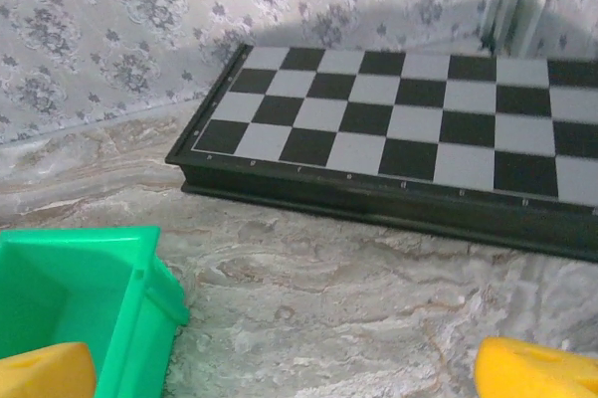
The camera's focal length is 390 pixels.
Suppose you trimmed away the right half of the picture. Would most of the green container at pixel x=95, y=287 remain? yes
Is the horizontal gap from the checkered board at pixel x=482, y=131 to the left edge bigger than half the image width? yes
